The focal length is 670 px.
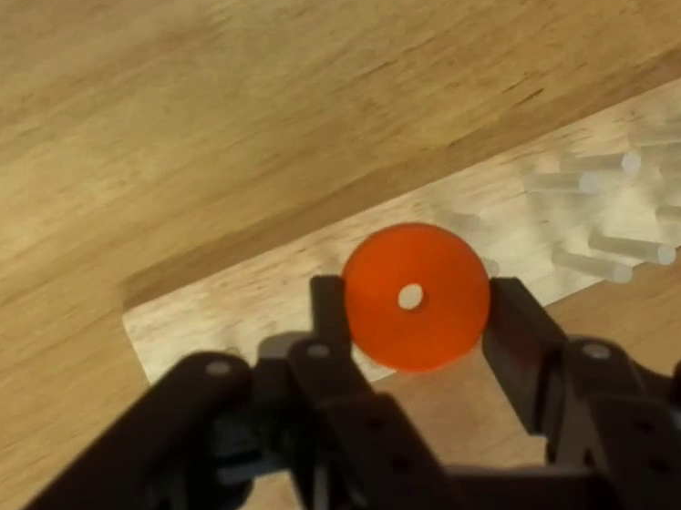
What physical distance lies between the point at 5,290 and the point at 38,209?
2.8 centimetres

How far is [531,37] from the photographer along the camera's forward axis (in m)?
0.237

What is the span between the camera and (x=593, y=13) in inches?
9.47

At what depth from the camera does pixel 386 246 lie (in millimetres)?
172

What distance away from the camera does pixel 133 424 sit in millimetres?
101

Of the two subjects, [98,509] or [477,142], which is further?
[477,142]

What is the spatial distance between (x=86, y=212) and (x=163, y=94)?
0.152ft

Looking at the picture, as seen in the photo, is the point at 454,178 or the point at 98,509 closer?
the point at 98,509

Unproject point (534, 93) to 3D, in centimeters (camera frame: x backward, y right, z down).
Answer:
(-23.9, 6.8, -5.7)

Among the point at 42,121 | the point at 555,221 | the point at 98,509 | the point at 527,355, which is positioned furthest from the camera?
the point at 555,221

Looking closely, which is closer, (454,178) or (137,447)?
(137,447)

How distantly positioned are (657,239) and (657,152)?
3.0 cm

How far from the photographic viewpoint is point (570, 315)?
0.813ft

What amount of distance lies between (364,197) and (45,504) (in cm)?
16.1

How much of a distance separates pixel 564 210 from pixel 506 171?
0.025 metres

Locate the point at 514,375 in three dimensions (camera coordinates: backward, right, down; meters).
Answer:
(-0.151, 0.038, 0.027)

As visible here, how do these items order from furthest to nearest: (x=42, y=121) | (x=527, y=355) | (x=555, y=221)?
(x=555, y=221)
(x=42, y=121)
(x=527, y=355)

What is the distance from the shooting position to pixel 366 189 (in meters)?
0.230

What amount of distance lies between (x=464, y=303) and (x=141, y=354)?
0.103 m

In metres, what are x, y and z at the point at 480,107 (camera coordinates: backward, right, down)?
(-0.235, 0.048, -0.051)

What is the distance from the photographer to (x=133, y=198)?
0.215 m

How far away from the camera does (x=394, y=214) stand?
220 millimetres

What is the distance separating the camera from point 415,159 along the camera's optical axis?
232 millimetres
